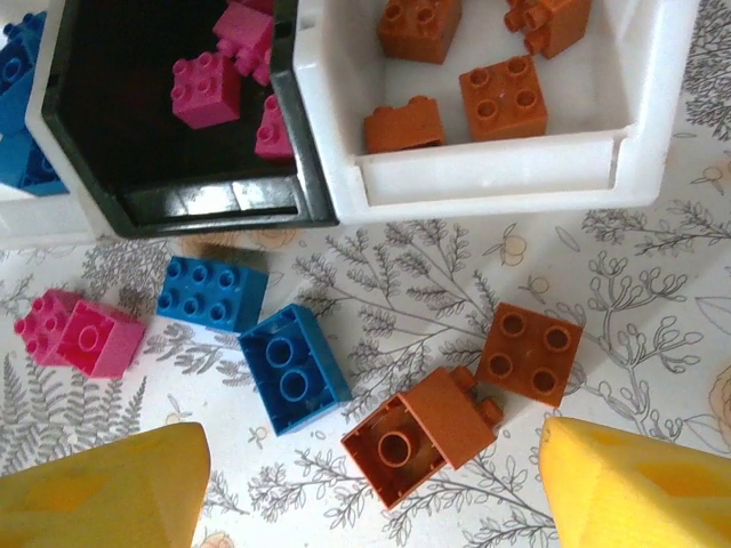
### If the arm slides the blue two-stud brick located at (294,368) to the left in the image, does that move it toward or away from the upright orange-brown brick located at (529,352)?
Away from.

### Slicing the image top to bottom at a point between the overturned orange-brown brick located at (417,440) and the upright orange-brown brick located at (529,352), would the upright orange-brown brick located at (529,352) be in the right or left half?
Right.

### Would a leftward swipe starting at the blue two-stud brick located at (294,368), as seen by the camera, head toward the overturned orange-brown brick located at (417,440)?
No.

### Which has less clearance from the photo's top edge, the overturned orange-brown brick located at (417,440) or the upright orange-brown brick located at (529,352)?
The upright orange-brown brick.

